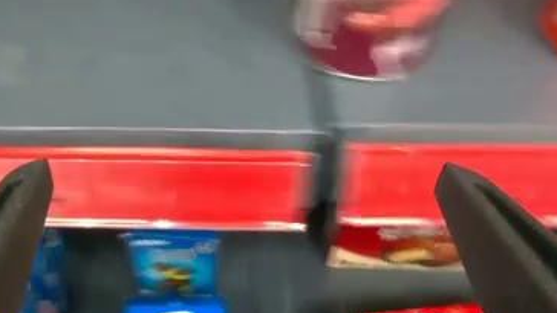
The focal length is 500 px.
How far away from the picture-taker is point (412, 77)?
27.3 cm

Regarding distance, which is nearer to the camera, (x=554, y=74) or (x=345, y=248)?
(x=554, y=74)

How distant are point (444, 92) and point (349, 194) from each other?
72 millimetres

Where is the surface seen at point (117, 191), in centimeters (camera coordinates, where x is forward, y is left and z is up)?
(23.6, 7.9, -1.7)

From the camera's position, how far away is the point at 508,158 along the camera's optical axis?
9.78 inches

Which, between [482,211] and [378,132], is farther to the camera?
[378,132]

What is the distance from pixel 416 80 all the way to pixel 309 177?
78 millimetres

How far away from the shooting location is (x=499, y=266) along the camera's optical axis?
0.102 meters

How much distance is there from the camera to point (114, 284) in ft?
2.005

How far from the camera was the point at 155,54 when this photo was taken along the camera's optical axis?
27.5 centimetres

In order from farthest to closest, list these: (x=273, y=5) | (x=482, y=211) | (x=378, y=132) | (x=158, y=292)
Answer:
(x=158, y=292) → (x=273, y=5) → (x=378, y=132) → (x=482, y=211)

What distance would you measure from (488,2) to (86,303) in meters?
0.526

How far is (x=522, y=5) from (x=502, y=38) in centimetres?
4.1

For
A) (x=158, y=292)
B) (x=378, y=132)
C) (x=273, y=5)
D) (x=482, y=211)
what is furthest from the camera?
(x=158, y=292)

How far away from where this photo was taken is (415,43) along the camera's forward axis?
261 mm

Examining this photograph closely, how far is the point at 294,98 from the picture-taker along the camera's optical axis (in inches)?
10.19

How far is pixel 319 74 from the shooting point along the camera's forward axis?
272 millimetres

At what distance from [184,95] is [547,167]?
6.93 inches

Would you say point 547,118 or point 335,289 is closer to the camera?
point 547,118

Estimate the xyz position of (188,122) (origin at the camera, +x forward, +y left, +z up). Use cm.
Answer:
(24.0, 4.4, 1.6)

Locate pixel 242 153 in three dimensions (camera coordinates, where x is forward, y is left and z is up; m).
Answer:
(0.234, 0.018, 0.001)

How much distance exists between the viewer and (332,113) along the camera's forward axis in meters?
0.250

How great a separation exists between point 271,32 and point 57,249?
0.410 metres
